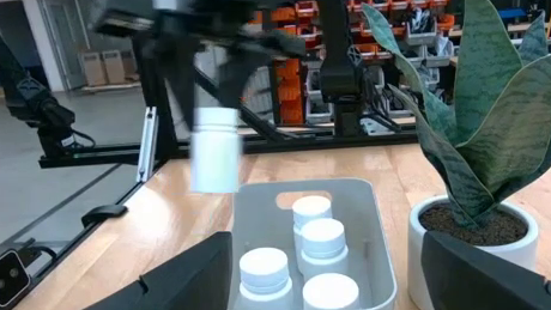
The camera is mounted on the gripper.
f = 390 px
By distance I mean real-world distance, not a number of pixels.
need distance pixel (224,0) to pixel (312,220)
19.5 cm
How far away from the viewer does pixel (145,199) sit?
60.6 cm
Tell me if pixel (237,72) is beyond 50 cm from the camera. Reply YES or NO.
NO
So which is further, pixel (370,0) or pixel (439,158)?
Pixel (370,0)
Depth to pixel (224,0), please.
31.0 cm
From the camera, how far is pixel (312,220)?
34.1 cm
